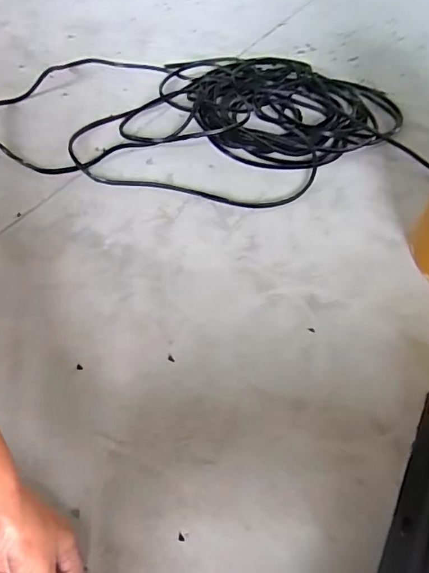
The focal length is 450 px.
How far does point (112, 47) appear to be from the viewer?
124.7cm

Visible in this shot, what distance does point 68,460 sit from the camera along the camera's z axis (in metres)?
0.514

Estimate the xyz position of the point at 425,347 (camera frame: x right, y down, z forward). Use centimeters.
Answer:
(30.4, 9.2, 70.5)

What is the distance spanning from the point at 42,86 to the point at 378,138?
0.787 meters

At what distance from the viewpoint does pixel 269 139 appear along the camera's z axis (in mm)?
993

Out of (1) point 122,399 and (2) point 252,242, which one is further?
(2) point 252,242

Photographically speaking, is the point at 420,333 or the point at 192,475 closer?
the point at 192,475

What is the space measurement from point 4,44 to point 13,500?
52.70 inches

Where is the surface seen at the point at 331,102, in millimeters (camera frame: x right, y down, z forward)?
(261, -418, 1110)

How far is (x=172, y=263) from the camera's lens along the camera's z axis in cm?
75.5

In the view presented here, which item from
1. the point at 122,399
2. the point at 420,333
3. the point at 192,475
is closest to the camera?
the point at 192,475

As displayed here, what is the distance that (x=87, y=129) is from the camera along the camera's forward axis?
3.184 feet

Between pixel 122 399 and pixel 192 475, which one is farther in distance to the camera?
pixel 122 399

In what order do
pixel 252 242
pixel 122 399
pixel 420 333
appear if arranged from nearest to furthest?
pixel 122 399 < pixel 420 333 < pixel 252 242

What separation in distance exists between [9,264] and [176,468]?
409 millimetres

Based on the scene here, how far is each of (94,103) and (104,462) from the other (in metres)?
0.899

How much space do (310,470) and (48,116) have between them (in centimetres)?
94.5

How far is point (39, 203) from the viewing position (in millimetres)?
804

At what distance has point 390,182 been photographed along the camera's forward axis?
0.978m

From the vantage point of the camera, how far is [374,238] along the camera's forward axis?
852 mm

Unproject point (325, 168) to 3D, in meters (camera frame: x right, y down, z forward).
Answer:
(0.220, -0.238, 0.975)

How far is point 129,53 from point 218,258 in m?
0.799

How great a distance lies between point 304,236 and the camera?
0.827 metres
